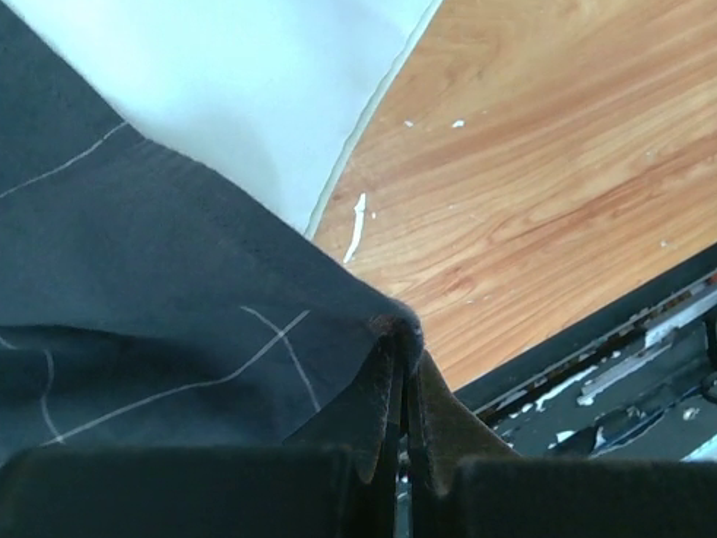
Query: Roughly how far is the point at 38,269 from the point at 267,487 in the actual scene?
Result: approximately 21.2 cm
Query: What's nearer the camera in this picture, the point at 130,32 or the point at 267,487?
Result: the point at 267,487
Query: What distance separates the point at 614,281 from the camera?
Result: approximately 33.5 cm
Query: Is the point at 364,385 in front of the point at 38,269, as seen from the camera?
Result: yes
